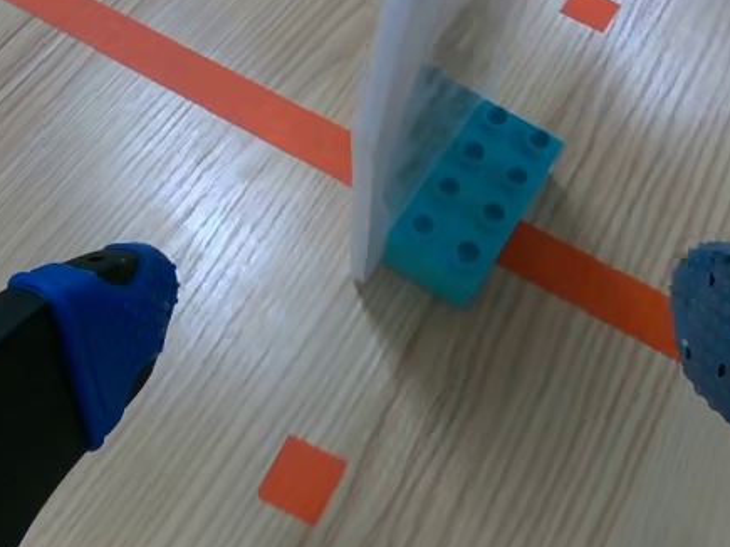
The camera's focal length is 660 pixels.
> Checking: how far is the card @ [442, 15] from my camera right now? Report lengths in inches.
4.7 in
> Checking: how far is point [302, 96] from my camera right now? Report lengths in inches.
9.7 in
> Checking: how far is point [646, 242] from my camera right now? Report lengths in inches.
8.8 in
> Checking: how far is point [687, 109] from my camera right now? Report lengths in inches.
9.7 in
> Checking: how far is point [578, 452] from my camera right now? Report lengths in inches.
7.8 in
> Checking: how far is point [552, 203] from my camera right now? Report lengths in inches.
9.1 in
